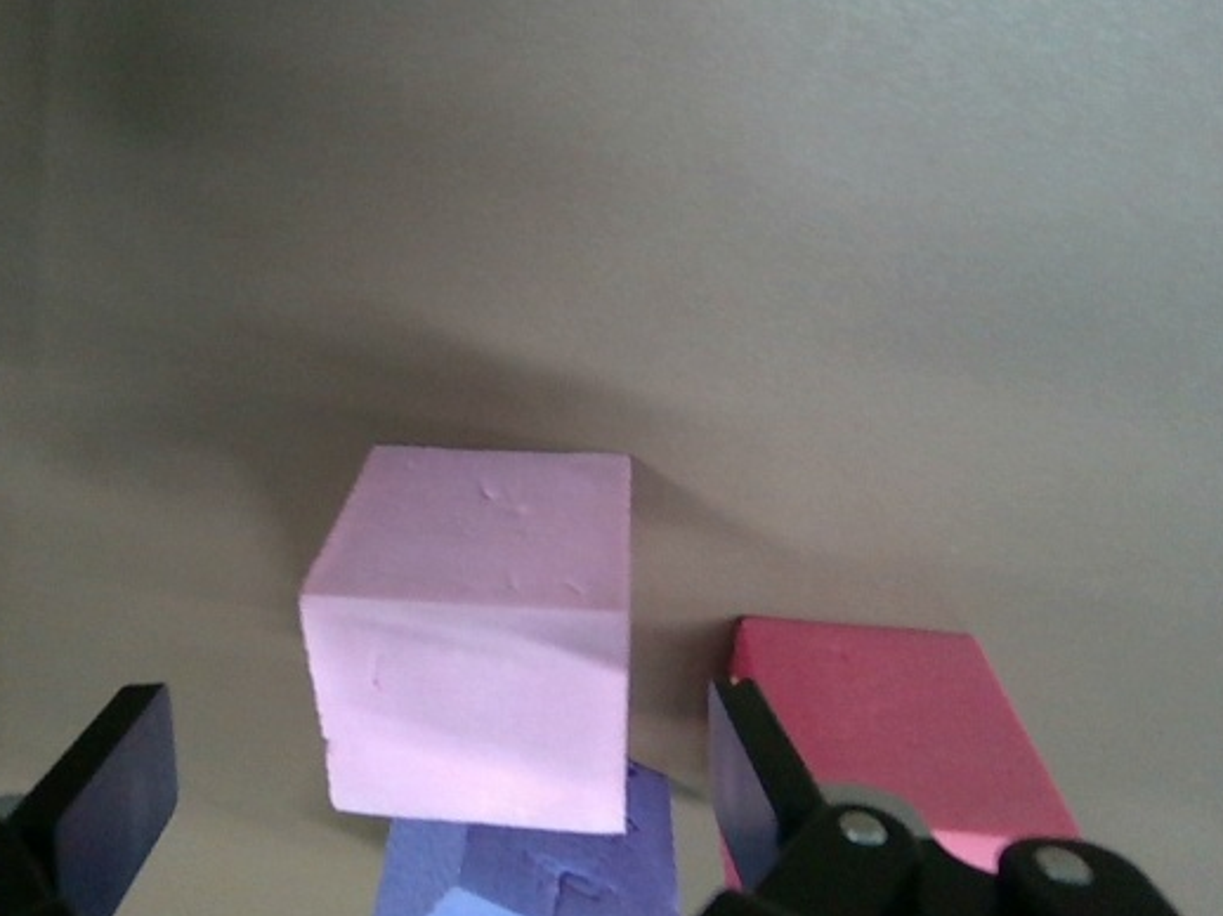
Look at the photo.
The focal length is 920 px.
Let's figure out how wide the pale pink foam cube at column 463, row 603 is. Use a full sentence.
The real width of the pale pink foam cube at column 463, row 603 is roughly 61 millimeters.

What's the depth to the pale pink foam cube at column 463, row 603? Use a full sentence.
The camera's distance to the pale pink foam cube at column 463, row 603 comes out to 171 millimeters.

